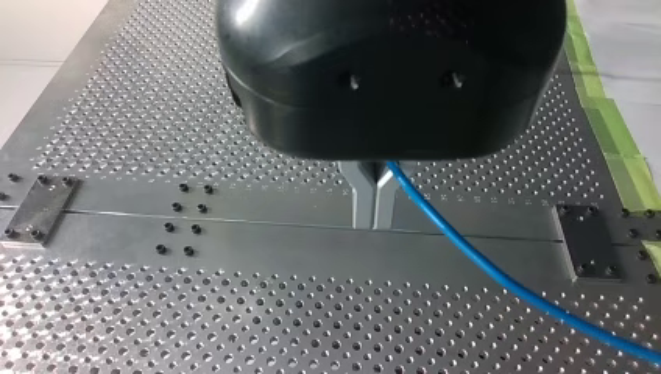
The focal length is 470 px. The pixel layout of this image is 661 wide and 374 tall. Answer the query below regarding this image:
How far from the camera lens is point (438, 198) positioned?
57.4 centimetres

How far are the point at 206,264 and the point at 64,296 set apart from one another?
0.142 m

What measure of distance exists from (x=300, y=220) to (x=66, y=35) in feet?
1.983

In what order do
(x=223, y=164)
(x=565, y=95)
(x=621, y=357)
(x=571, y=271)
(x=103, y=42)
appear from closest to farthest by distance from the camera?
(x=621, y=357) < (x=571, y=271) < (x=223, y=164) < (x=565, y=95) < (x=103, y=42)

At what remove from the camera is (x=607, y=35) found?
0.820 meters

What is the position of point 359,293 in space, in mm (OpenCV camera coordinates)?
(24, 95, 491)

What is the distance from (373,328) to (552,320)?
17.9 cm

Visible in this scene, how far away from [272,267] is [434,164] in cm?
25.0

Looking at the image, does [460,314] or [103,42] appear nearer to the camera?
[460,314]

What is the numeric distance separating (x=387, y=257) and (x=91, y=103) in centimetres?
47.8

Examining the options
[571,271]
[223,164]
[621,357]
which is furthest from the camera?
[223,164]

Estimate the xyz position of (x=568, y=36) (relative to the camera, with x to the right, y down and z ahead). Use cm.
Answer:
(39.4, -28.0, 80.6)

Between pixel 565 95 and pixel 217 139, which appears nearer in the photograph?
pixel 217 139

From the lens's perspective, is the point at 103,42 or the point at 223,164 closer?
the point at 223,164

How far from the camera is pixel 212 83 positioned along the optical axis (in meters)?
0.711

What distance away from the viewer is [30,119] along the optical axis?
0.653 meters

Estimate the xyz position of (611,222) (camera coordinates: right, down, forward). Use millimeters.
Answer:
(322, 24, 555)

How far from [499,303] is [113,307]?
0.392 metres

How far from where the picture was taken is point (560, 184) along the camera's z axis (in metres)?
0.592

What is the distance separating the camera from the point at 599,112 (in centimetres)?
68.0

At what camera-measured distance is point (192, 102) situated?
0.684m

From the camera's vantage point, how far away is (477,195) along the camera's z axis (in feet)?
1.898

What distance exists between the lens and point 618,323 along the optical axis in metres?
0.475
